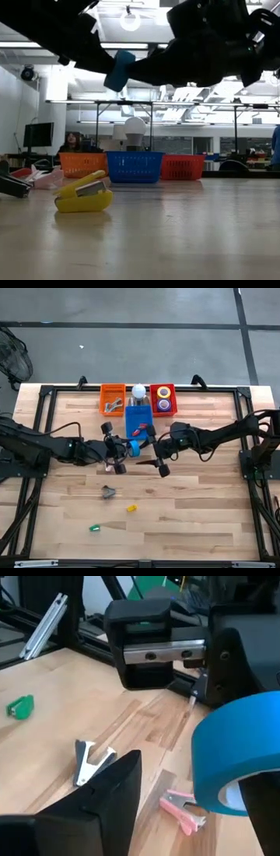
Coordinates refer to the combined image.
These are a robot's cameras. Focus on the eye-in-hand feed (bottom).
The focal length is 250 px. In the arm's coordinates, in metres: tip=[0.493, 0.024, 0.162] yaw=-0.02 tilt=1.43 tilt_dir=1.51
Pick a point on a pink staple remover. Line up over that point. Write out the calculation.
Pink staple remover: pixel (180, 808)
Going straight down, the gripper lands at: (193, 759)
Offset right in the image ≈ 0.044 m, ignoring height (the point only appears left of the landing spot because of the viewpoint)
Offset up in the image ≈ 0.103 m, ignoring height (the point only appears below the landing spot because of the viewpoint)
Image right, in the arm's axes = (cos(yaw), sin(yaw)) = (cos(-0.02), sin(-0.02)) = (1.000, -0.020)
Image up, in the arm's axes = (-sin(yaw), cos(yaw)) = (0.020, 1.000)
Move = offset right × image right + offset up × image up = 0.044 × (1.000, -0.020) + 0.103 × (0.020, 1.000) = (0.046, 0.102) m
New position = tip + move = (0.493, 0.024) + (0.046, 0.102) = (0.539, 0.126) m
Length of the move = √(0.046² + 0.102²) = 0.112 m
Already lined up (within 0.02 m)? 0.112 ≥ 0.02, so no
